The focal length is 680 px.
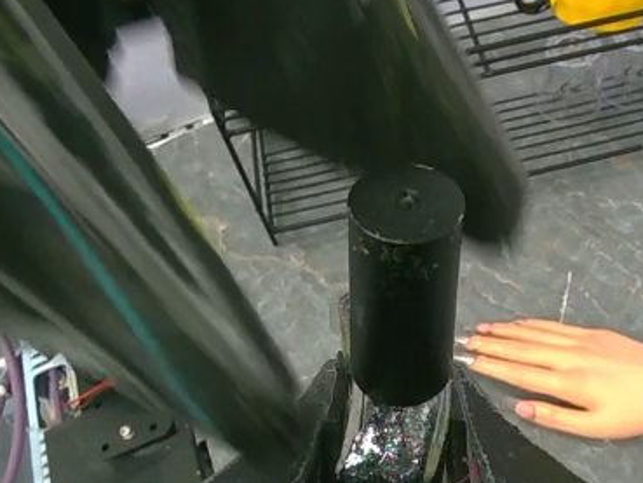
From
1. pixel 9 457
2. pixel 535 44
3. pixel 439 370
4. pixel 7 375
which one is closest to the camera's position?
pixel 439 370

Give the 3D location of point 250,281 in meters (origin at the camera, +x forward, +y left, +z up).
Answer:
(0.634, 0.063, -0.037)

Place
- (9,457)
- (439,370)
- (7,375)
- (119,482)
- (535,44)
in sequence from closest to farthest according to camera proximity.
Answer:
(439,370) → (119,482) → (9,457) → (7,375) → (535,44)

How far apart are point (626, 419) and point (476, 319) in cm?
14.7

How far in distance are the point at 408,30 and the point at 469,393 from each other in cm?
6.3

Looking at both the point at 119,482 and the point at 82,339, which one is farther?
the point at 119,482

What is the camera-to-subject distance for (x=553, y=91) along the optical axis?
2.229ft

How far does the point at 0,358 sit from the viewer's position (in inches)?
25.28

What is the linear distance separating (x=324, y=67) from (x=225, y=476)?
61 millimetres

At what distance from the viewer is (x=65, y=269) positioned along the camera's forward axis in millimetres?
75

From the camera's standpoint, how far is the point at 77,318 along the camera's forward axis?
0.08 meters

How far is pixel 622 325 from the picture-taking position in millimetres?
523

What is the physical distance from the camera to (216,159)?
73.8 centimetres

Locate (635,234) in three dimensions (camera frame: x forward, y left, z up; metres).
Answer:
(0.570, -0.275, 0.007)

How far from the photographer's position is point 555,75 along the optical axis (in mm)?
634

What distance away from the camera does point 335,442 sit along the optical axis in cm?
10.8

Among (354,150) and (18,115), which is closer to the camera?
(18,115)

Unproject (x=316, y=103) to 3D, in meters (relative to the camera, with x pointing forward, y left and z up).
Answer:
(0.111, 0.001, 0.022)

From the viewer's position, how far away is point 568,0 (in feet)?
1.70

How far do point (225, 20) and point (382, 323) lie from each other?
59mm

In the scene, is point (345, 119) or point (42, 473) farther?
point (42, 473)

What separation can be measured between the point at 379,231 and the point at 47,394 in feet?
1.95

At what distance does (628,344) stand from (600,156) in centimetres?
21.3
